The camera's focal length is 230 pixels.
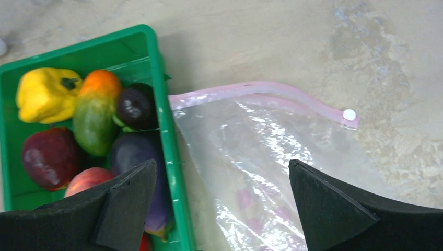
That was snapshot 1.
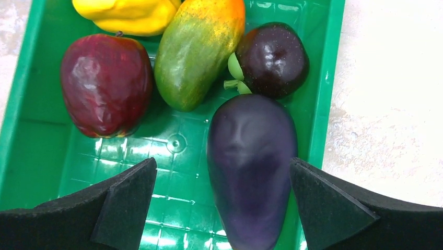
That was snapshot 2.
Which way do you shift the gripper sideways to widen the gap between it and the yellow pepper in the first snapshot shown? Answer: Right.
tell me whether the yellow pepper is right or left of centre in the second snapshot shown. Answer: Left.
